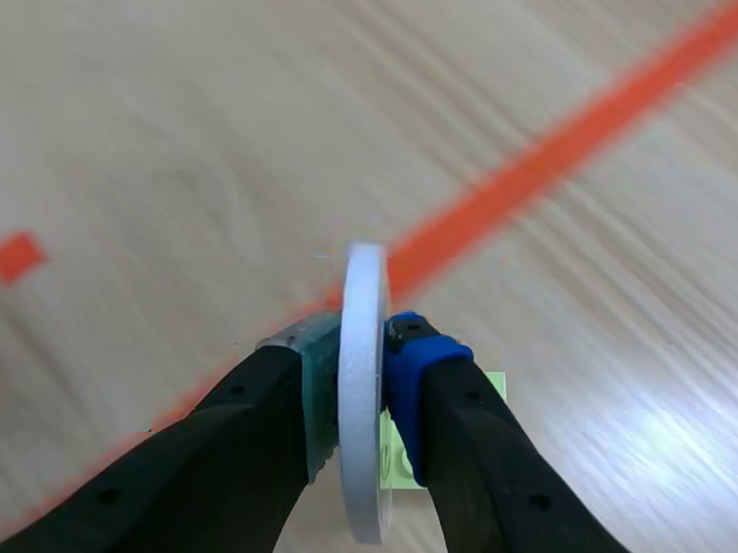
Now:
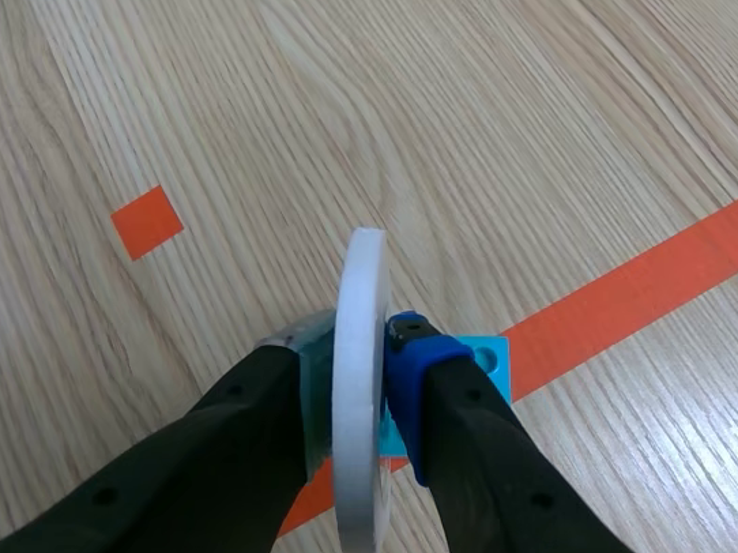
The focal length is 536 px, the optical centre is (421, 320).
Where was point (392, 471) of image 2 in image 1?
hidden
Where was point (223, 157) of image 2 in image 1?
[85, 196]
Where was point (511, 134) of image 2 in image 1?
[324, 146]
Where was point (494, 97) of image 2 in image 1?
[309, 120]
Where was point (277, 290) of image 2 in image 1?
[139, 296]
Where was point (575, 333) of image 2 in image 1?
hidden
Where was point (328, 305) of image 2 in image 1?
[184, 301]
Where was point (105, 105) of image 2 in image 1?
out of view
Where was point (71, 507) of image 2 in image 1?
on the gripper
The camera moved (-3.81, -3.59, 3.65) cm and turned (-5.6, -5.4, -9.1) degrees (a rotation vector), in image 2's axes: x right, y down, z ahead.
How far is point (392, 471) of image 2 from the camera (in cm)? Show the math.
Match in image 1: hidden, so can't triangulate
Depth by eye ≈ 16.0 cm
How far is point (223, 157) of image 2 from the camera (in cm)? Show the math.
Match in image 1: (85, 196)
Lens distortion: small
With the camera's turn undone = (85, 196) rotated by (5.6, 5.4, 9.1) degrees = (169, 100)
Disparity in y = 100 − 157 = -57 px
Pixels from centre = 100 − 320 = -220 px
Depth = (focal length × move down − pixels from centre × move ahead) / disparity = (536 × (-3.59) − (-220) × 3.65) / (-57) = (-1924.24 − (-803)) / (-57) = -1121.24 / (-57) = 19.7 cm
